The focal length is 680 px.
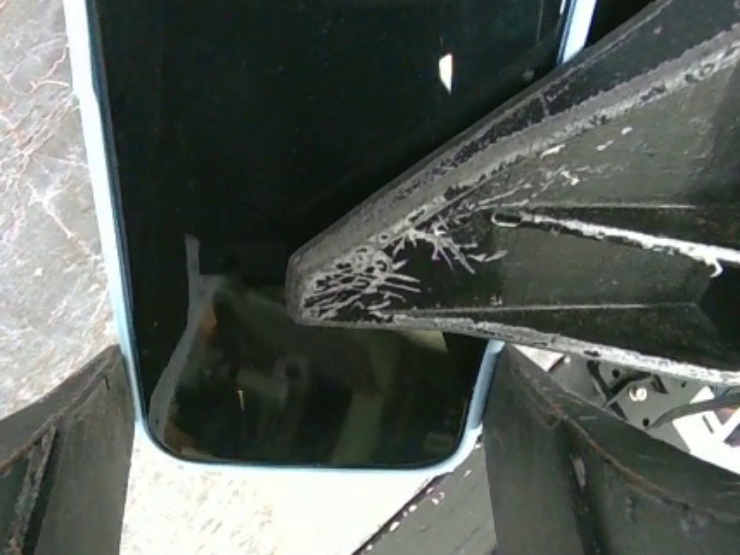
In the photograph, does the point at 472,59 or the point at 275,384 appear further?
the point at 275,384

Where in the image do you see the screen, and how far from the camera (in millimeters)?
(280, 172), 108 millimeters

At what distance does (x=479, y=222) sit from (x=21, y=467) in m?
0.074

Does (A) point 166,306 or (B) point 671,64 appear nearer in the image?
(B) point 671,64

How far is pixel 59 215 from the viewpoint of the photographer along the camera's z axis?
31.7cm

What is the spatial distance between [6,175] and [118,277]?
0.233m

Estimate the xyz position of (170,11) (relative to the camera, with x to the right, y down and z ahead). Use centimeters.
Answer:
(-2.8, -3.7, 9.2)

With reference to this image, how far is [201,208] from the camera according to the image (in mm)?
111

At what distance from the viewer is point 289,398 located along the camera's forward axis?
0.138m

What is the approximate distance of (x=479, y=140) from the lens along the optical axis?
3.98 inches

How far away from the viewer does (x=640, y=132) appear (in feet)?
0.332

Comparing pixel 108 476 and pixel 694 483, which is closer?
pixel 694 483

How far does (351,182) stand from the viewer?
110 millimetres

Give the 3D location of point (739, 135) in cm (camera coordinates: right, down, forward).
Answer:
(5.5, -2.1, 10.4)

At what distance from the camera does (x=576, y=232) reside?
0.108 meters

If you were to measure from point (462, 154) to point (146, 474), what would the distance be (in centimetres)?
28.2

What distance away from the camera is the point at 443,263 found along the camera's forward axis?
0.367 ft

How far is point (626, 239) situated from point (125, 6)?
0.268 feet
